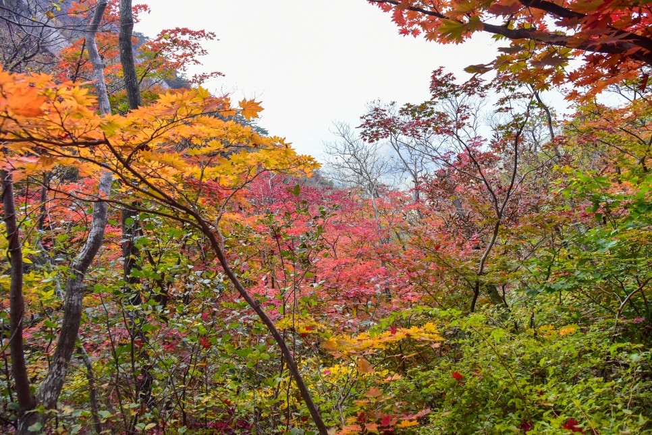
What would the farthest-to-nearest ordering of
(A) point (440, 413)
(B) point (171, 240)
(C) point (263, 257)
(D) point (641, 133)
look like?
(D) point (641, 133), (C) point (263, 257), (B) point (171, 240), (A) point (440, 413)

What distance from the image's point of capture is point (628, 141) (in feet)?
23.5

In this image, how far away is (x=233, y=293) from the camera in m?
4.11

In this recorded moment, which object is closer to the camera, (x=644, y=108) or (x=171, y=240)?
(x=171, y=240)

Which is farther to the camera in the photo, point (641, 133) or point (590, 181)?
point (641, 133)

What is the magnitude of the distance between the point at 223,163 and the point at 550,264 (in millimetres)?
2753

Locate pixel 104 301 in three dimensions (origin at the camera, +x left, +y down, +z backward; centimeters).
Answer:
(209, 79, -311)

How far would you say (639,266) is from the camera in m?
2.31

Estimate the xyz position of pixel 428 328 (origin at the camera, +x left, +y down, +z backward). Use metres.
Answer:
(-0.67, 0.73, -2.16)

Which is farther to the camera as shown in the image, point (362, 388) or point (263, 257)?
point (263, 257)

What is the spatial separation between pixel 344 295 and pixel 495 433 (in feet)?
12.4

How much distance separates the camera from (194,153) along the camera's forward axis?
2012mm

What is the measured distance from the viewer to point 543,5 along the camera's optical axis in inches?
54.3

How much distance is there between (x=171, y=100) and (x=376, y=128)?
5625 mm

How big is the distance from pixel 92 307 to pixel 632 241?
471 centimetres

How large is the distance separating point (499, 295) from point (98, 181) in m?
4.90

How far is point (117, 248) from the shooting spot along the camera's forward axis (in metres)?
5.37

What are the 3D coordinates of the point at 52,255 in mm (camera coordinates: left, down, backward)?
(2301, 319, -2768)

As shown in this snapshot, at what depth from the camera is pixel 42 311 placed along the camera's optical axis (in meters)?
2.94

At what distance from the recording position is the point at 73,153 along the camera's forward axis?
192 cm

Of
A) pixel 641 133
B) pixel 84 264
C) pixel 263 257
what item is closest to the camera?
pixel 84 264

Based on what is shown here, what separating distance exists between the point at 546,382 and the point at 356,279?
451 centimetres

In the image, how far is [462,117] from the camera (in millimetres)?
5930
